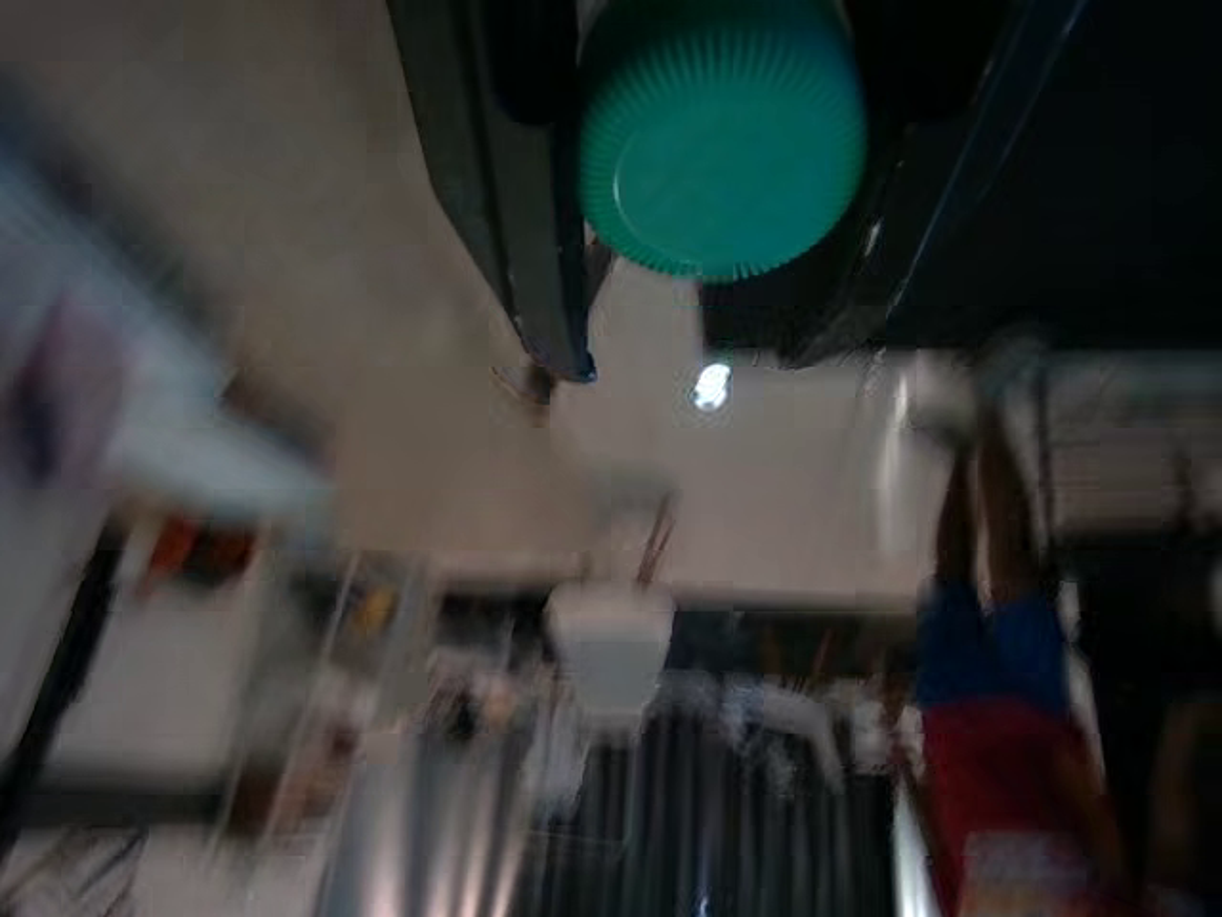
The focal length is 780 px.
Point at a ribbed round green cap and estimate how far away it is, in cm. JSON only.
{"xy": [722, 109], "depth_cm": 6.7}
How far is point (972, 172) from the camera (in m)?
0.062
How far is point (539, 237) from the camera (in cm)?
7.2
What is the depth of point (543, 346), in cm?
8.0
